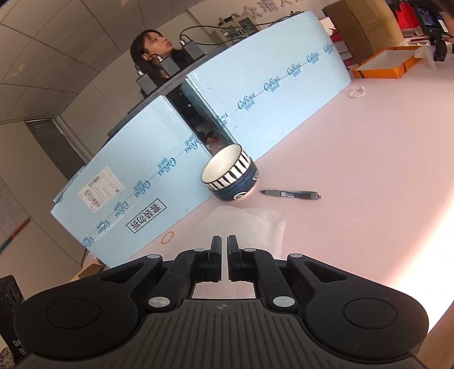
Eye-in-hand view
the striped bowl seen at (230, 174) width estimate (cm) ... 11
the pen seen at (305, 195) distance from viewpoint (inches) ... 13
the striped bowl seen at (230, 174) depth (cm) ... 41
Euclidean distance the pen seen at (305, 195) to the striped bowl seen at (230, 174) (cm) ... 15
